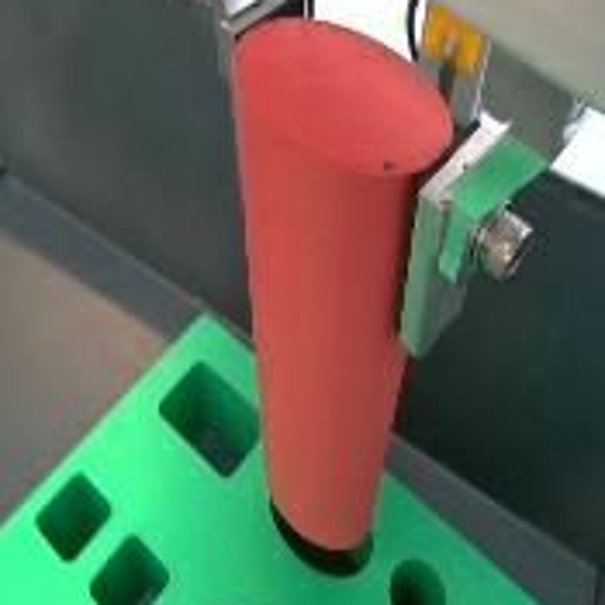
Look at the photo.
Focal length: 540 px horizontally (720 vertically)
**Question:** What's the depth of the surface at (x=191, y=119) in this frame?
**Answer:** Approximately 0.34m

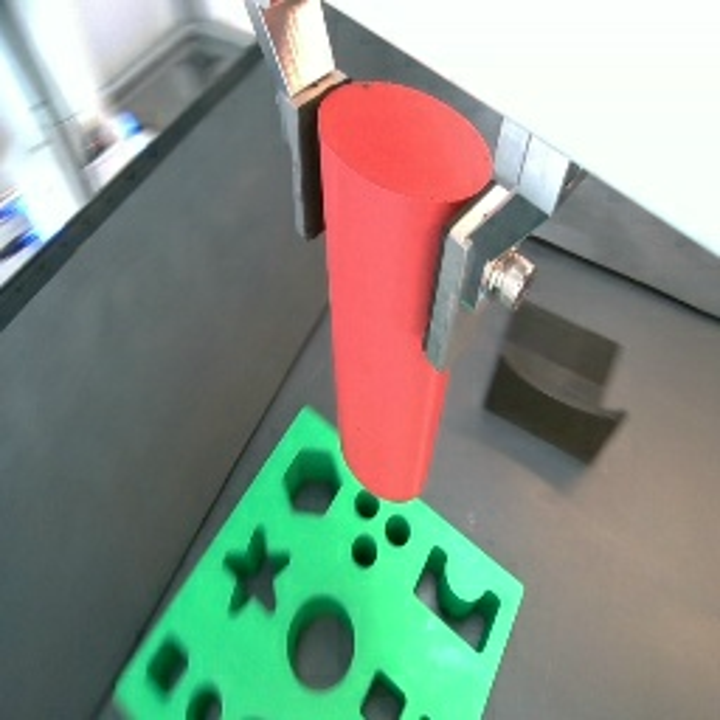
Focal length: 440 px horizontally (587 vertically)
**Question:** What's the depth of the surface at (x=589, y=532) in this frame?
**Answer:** Approximately 0.42m

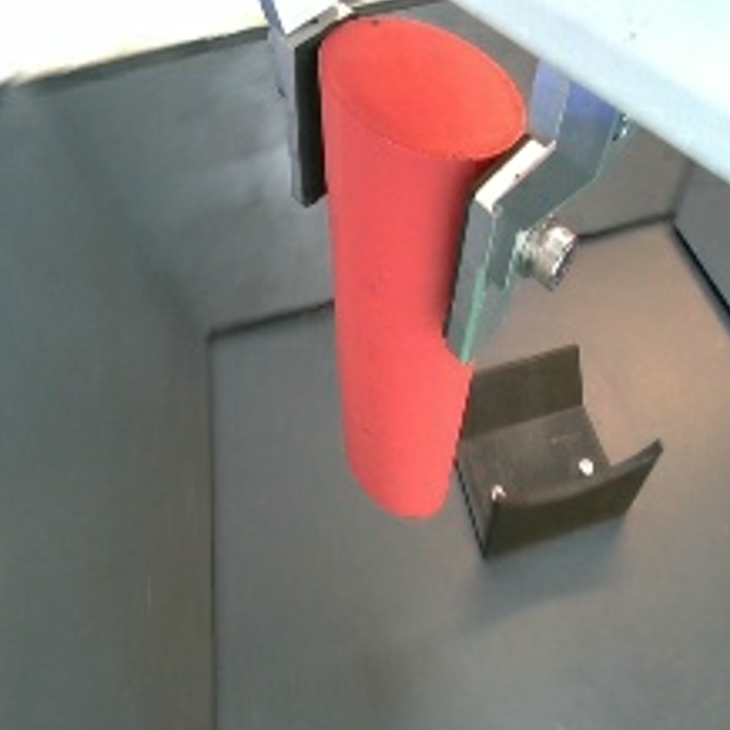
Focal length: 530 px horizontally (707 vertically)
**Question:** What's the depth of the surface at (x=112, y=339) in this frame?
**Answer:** Approximately 0.43m

